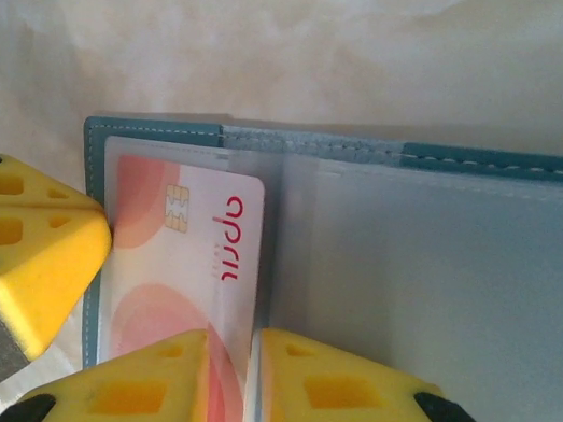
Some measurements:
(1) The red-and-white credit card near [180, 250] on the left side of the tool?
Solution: yep
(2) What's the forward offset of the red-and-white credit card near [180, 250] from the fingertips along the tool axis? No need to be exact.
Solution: 2 cm
